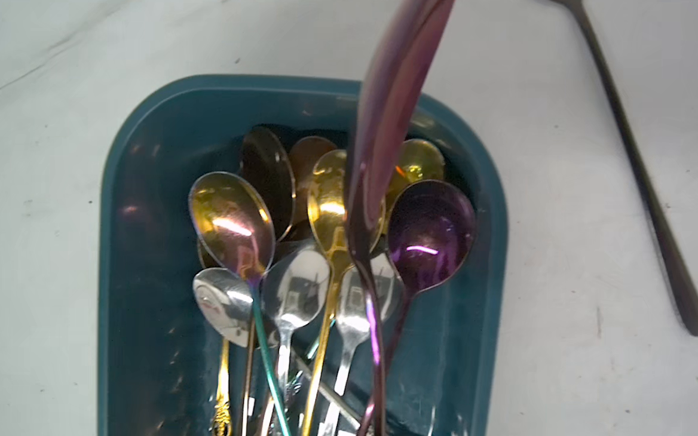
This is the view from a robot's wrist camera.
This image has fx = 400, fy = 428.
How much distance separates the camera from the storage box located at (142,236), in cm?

roughly 18.9cm

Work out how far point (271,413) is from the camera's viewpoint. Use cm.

roughly 22.5cm

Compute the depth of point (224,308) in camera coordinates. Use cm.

roughly 21.6cm

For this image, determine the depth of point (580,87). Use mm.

roughly 185mm

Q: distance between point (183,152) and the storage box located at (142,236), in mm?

roughly 40mm

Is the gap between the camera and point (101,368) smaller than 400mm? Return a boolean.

true

